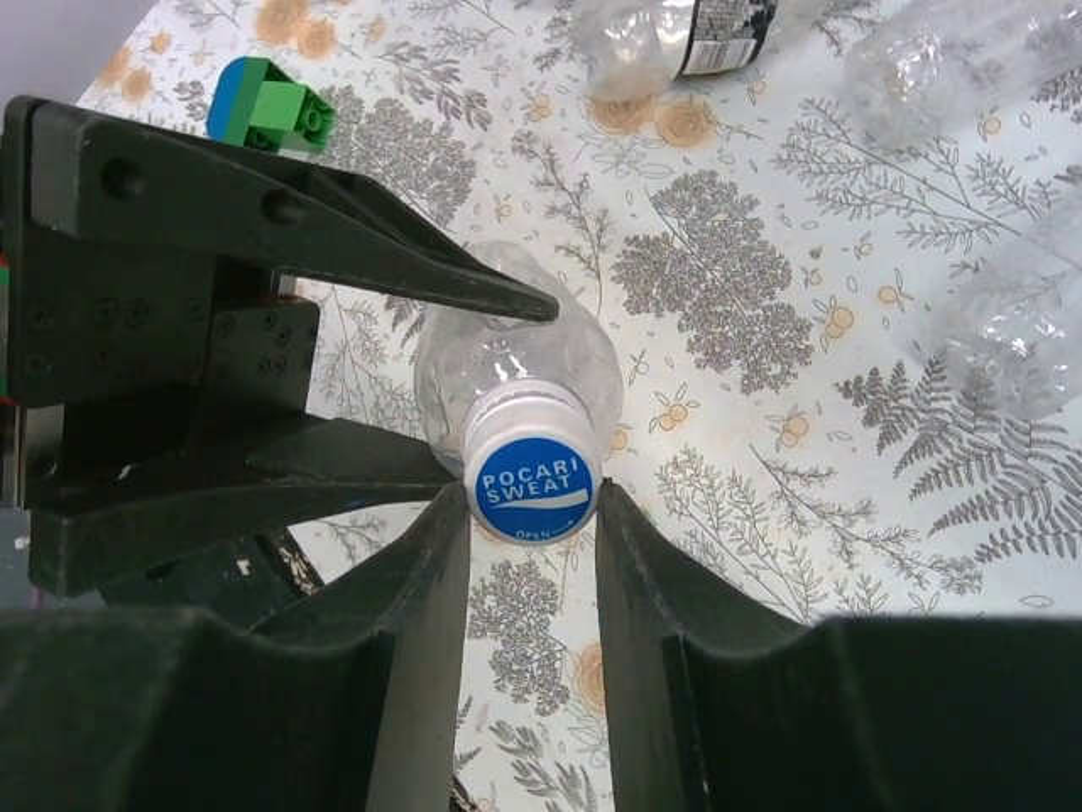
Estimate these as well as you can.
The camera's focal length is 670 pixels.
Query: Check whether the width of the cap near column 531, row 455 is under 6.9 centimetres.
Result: yes
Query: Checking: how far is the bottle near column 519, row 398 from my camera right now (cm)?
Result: It's roughly 14.5 centimetres from the lens.
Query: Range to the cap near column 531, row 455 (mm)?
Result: The depth is 136 millimetres.
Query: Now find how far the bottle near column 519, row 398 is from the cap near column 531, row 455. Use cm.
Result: That's roughly 1.5 centimetres.
